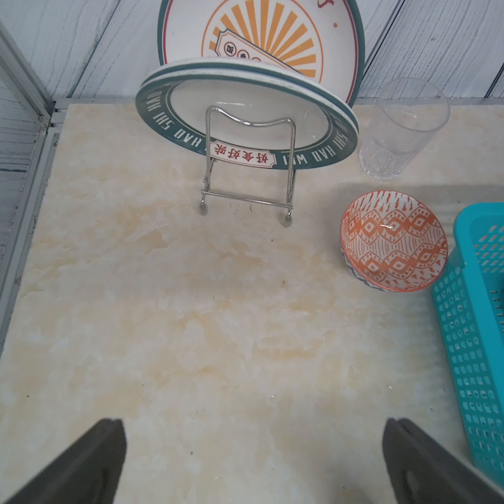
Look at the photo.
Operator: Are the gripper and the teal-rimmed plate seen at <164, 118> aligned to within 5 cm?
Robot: No
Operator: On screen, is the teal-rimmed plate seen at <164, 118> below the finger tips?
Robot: No
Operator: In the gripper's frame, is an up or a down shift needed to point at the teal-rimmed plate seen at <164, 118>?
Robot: Up
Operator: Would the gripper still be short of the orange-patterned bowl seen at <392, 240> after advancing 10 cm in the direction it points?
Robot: Yes
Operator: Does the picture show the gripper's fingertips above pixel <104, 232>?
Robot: No
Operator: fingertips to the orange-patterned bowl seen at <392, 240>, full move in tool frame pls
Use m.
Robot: Right by 0.182 m; down by 0.043 m; forward by 0.263 m
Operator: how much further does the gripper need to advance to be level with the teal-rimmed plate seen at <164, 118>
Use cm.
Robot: 24.5 cm
